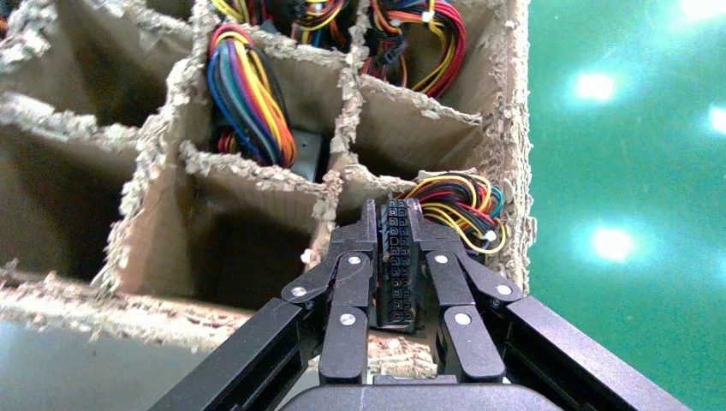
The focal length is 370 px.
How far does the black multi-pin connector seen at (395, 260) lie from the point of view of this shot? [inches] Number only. 5.6
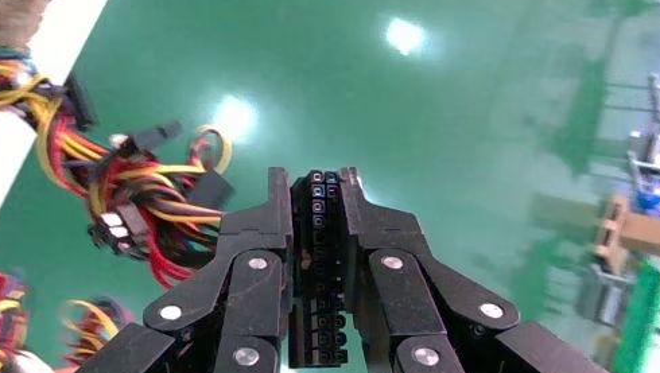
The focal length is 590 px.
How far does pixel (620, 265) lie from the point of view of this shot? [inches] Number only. 168.6
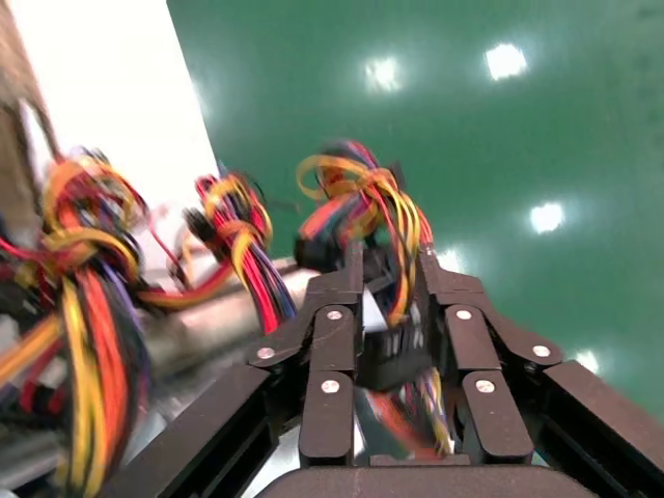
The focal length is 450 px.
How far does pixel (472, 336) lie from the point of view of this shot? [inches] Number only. 4.1
